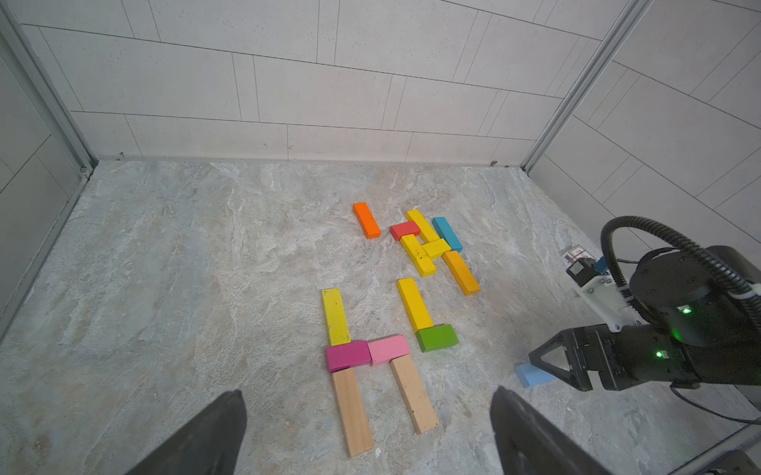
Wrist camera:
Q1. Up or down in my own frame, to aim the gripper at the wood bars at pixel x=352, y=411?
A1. In the gripper's own frame, pointing straight at the wood bars at pixel x=352, y=411 requires the gripper to move down.

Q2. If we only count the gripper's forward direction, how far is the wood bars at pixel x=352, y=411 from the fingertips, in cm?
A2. 14.4 cm along the approach axis.

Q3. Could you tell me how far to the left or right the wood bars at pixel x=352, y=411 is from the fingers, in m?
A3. For the wood bars at pixel x=352, y=411: 0.021 m left.

